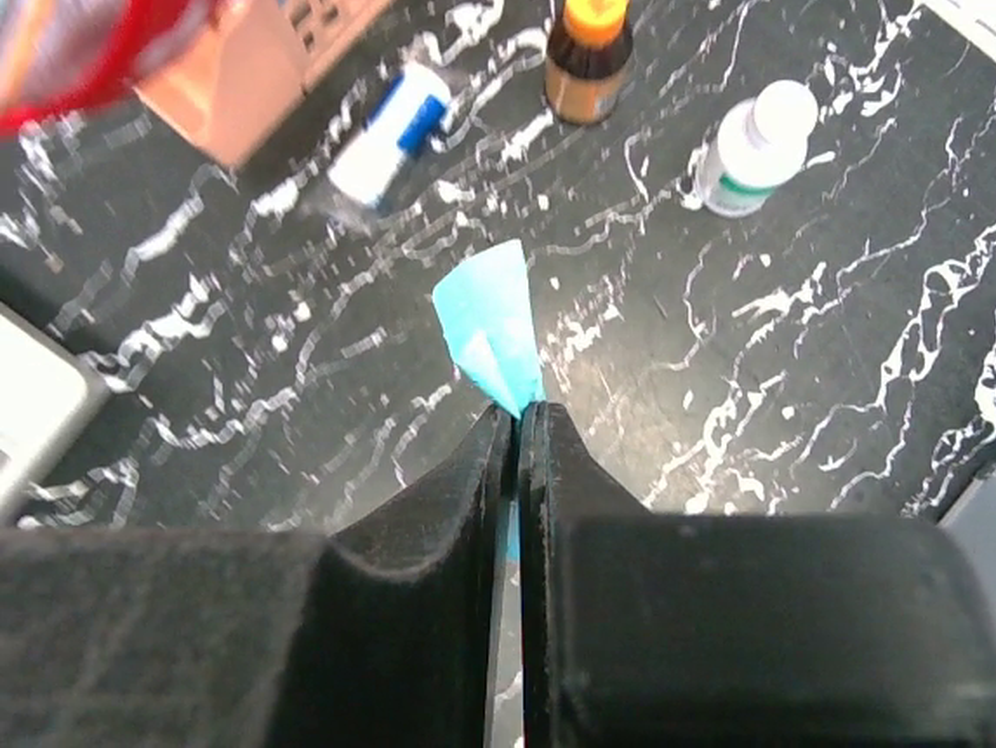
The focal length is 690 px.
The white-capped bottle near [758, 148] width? Around 1.8 inches
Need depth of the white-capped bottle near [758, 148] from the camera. Around 12.9 inches
